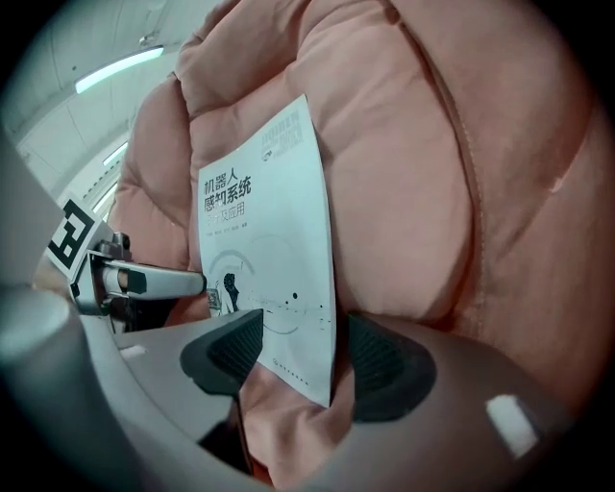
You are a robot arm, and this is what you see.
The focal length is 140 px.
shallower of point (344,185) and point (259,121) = point (344,185)
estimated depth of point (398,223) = 7 centimeters
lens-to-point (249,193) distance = 13 centimeters
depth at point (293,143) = 10 centimeters
